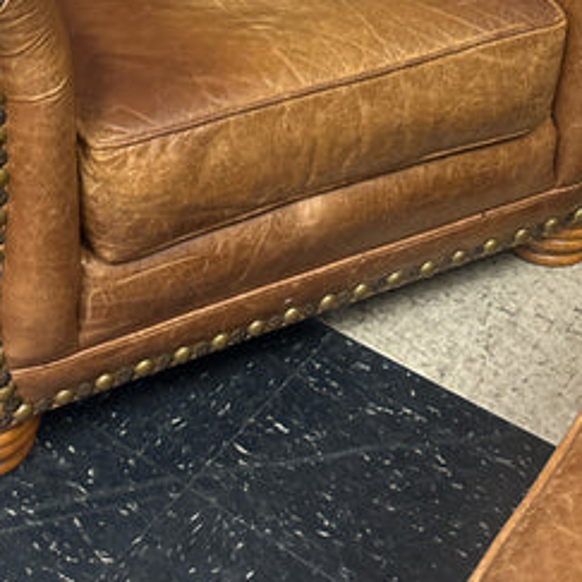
> Can you tell how far the leather seat cushion @ x=271, y=37 is from the camera? Answer in a sentence.
From the viewpoint of this photo, the leather seat cushion @ x=271, y=37 is 5.8ft away.
